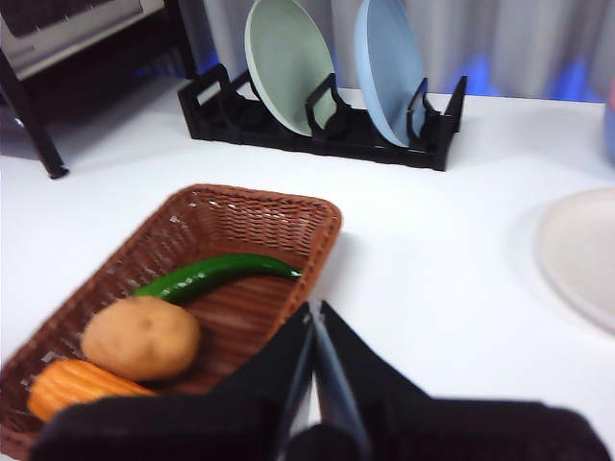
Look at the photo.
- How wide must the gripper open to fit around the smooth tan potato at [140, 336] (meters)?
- About 0.085 meters
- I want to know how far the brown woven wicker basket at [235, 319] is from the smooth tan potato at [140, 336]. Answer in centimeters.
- About 9.5 centimeters
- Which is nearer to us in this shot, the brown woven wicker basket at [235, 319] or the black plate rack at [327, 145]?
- The brown woven wicker basket
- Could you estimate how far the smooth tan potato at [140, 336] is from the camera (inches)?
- About 12.8 inches
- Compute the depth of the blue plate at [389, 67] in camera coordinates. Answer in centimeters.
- About 60.1 centimeters
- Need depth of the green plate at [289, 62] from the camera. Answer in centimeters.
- About 64.3 centimeters
